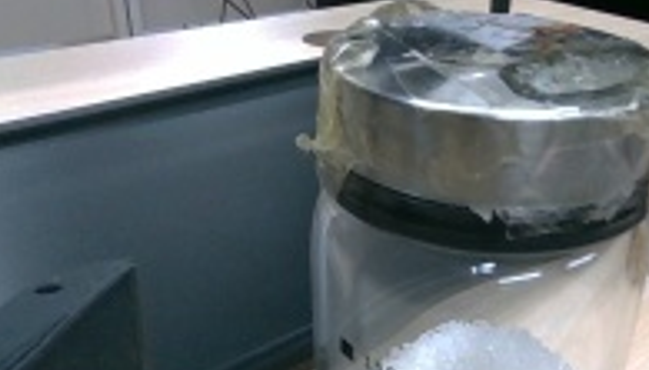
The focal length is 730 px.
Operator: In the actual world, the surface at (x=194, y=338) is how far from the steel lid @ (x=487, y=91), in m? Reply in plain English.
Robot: Straight line: 0.14 metres.
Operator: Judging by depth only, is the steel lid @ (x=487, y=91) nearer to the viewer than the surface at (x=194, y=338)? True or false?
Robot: True.
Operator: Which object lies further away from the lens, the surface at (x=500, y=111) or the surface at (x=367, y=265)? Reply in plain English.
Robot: The surface at (x=367, y=265) is further.
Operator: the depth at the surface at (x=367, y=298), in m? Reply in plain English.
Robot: The surface at (x=367, y=298) sits about 0.12 metres away.
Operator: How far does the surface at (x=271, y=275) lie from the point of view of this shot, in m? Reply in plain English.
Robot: Around 0.25 metres.
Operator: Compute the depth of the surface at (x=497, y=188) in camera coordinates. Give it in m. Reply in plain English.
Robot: I'd estimate 0.11 metres.
